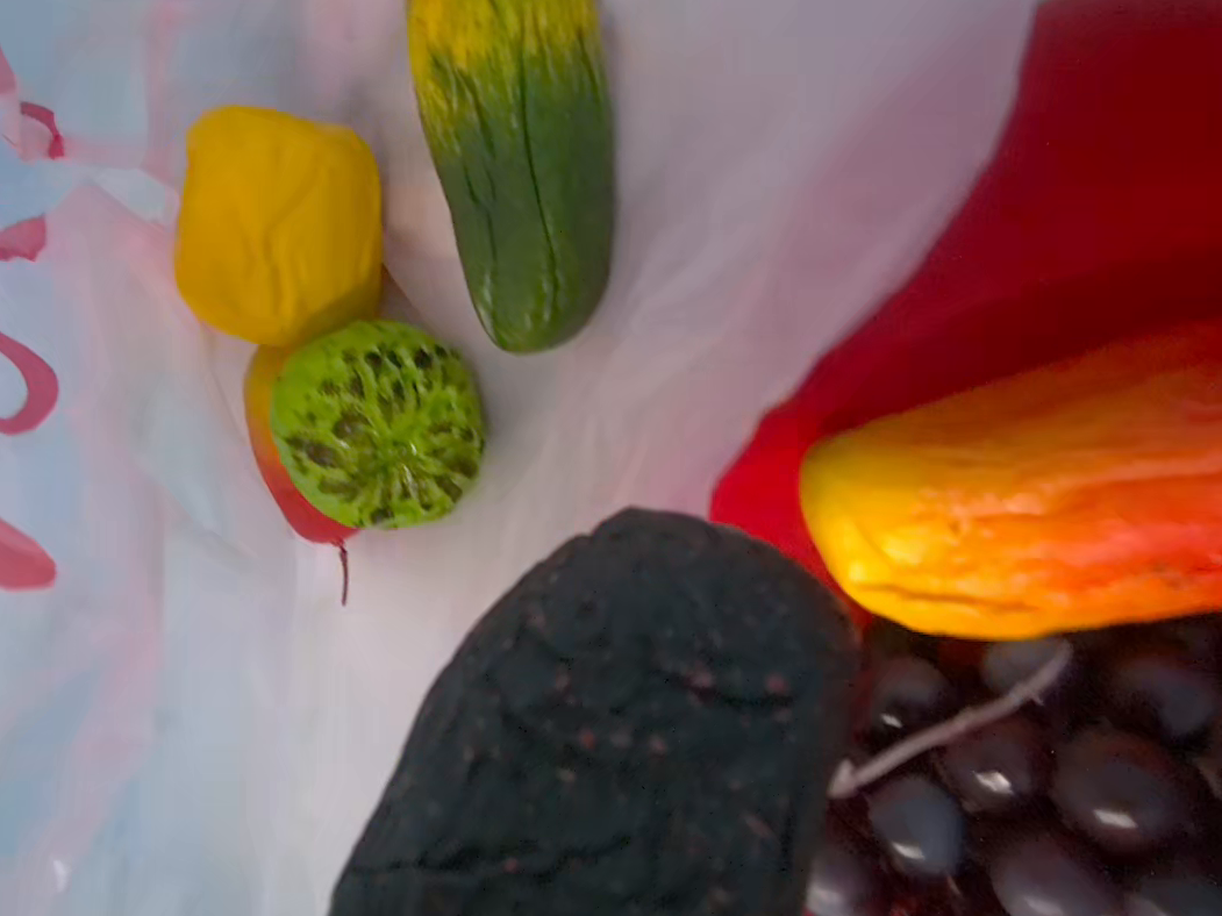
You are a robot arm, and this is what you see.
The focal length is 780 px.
Input: In photo terms, if a rope tied to the green round fruit at x=373, y=414 is pulled leftwards, does the green round fruit at x=373, y=414 move away from the centre or toward the centre?
Output: Away from the centre.
Input: After spinning the image half a turn, is the green round fruit at x=373, y=414 on the right-hand side?
Output: Yes.
